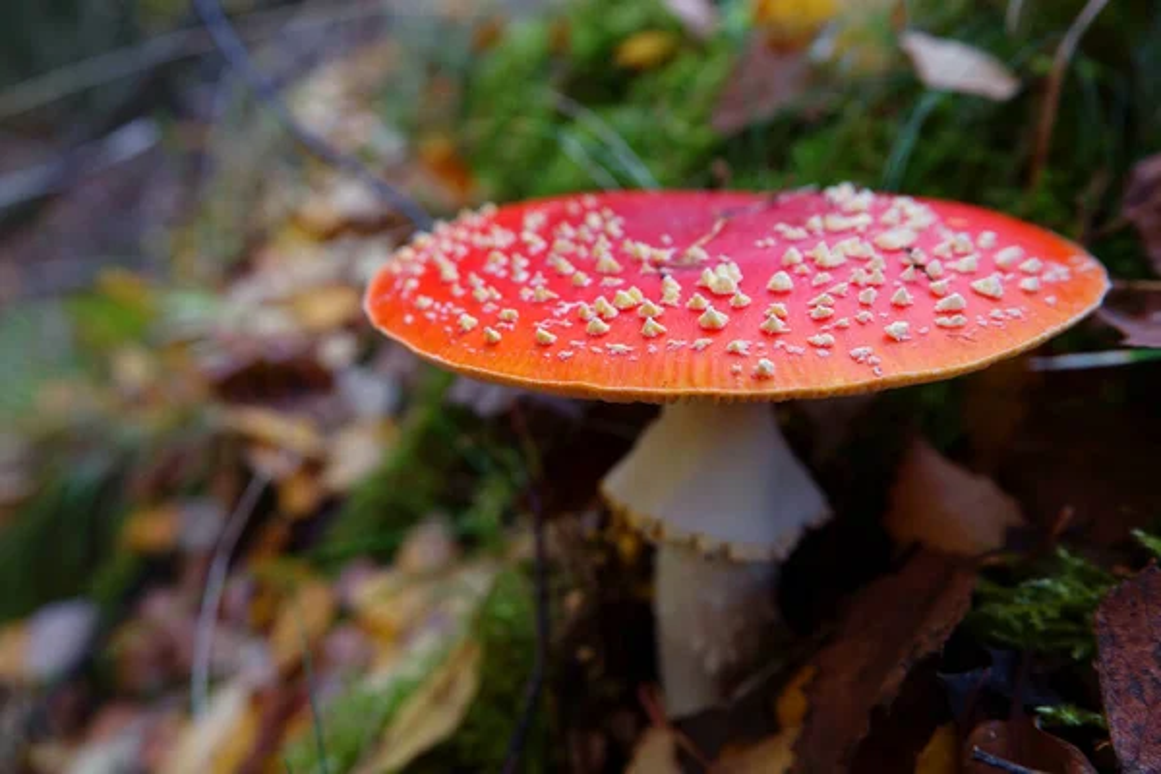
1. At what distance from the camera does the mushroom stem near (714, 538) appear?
Close to 19.4 cm.
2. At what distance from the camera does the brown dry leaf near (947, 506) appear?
Close to 19.7 cm.
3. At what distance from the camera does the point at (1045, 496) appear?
Close to 20.2 cm.
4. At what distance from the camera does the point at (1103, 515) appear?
Close to 19.0 cm.
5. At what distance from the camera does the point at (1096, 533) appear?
Close to 18.8 cm.
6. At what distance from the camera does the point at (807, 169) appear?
Close to 27.0 cm.
